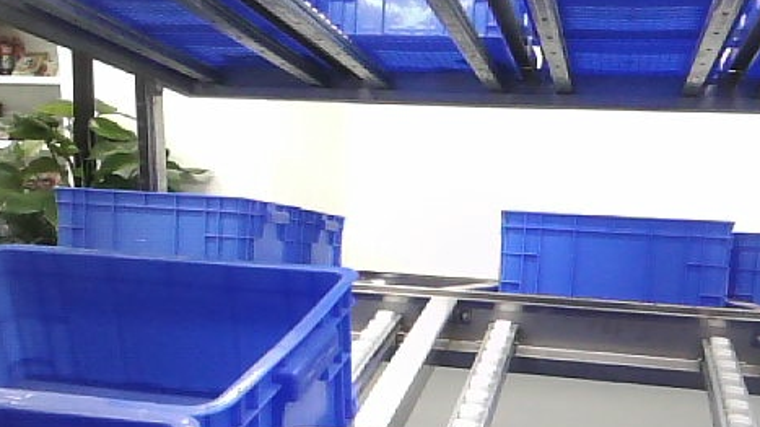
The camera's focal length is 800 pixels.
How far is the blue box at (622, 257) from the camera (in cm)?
146.2
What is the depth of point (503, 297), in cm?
118.6
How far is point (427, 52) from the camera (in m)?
1.93
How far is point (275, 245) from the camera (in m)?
1.79
